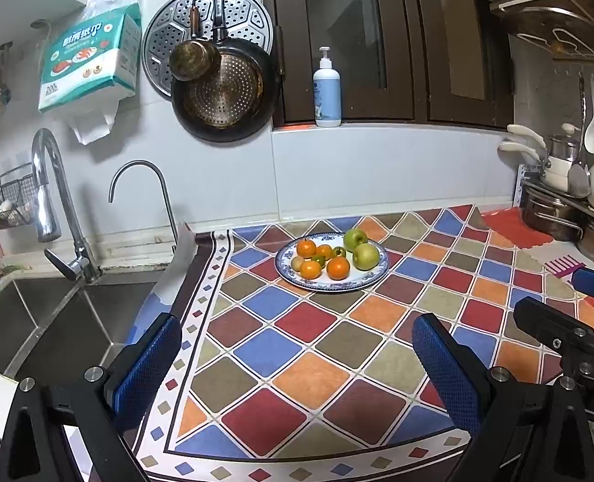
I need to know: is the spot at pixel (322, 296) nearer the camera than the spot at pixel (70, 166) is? yes
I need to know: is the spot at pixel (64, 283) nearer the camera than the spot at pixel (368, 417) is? no
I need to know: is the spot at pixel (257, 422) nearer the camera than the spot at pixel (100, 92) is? yes
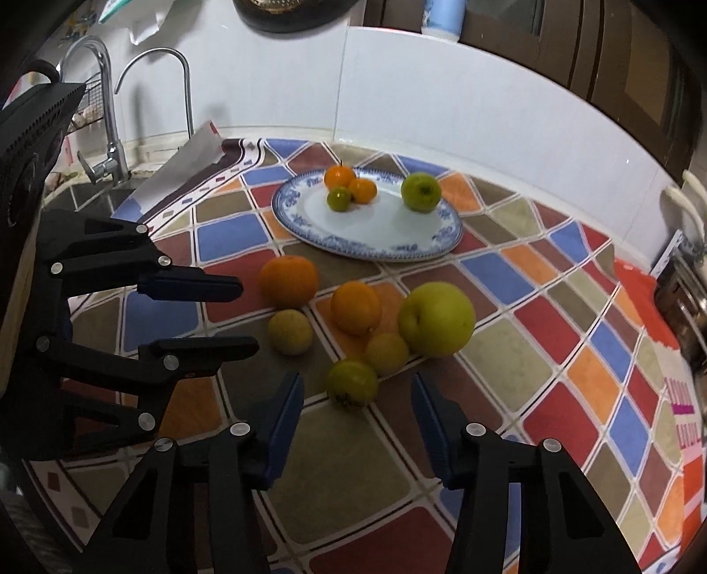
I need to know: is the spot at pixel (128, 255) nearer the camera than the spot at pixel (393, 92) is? yes
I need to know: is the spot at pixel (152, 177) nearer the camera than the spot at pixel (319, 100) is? yes
